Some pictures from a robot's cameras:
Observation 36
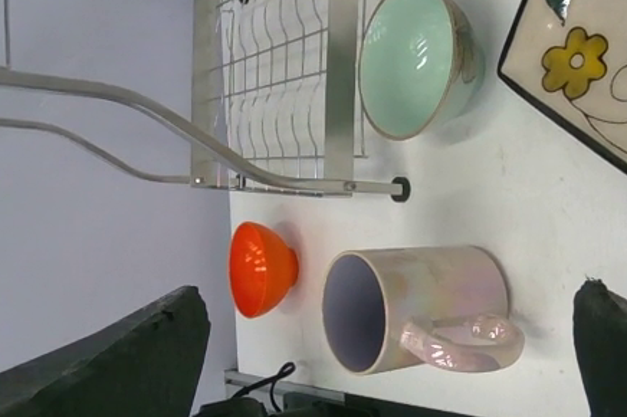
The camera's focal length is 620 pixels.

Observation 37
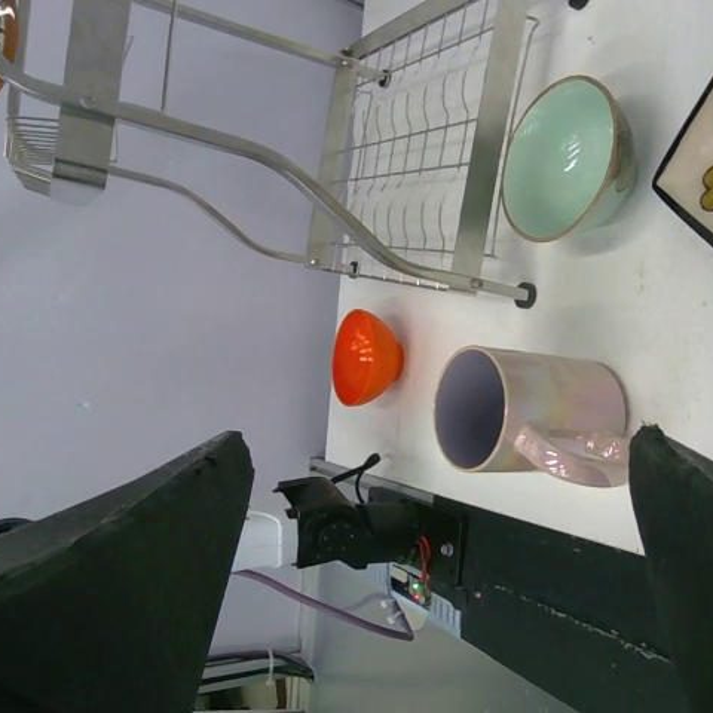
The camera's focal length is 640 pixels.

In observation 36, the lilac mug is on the right.
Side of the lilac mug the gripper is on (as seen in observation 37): left
